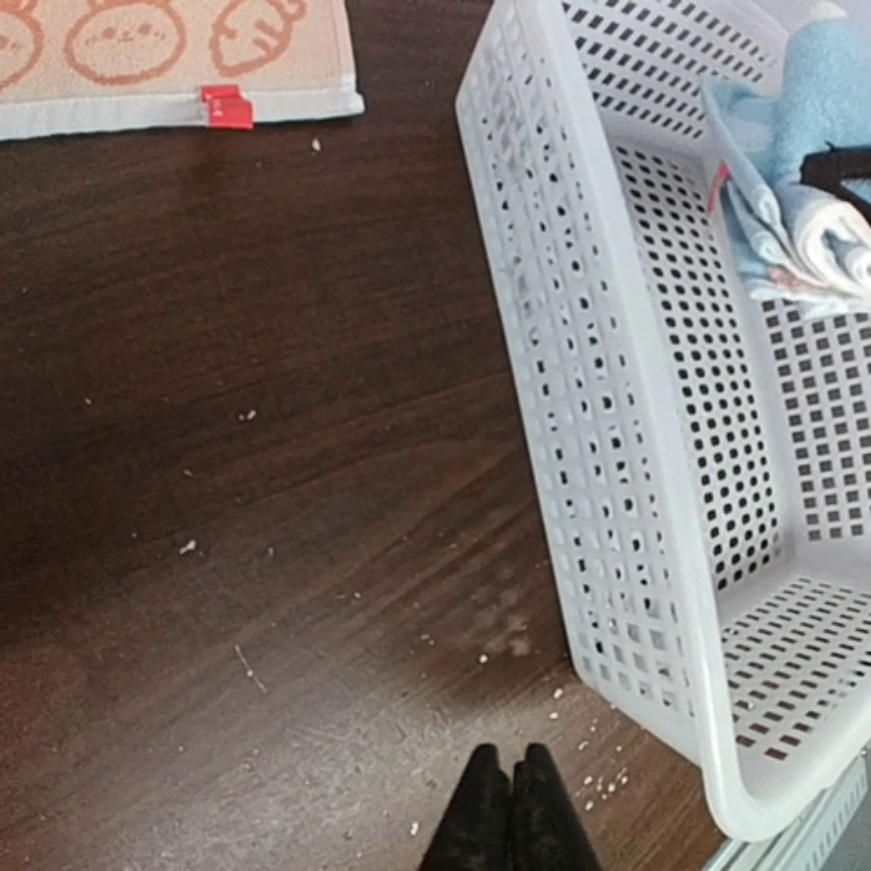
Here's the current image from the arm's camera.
How much left-right adjustment before the fingers are lined up with the white basket near x=741, y=472?
[A] left by 13.1 centimetres [B] right by 13.1 centimetres
Answer:
B
In the direction the gripper is pointing, how far off is the white basket near x=741, y=472?
[A] 12.7 centimetres [B] 43.5 centimetres [C] 23.5 centimetres
Answer:
C
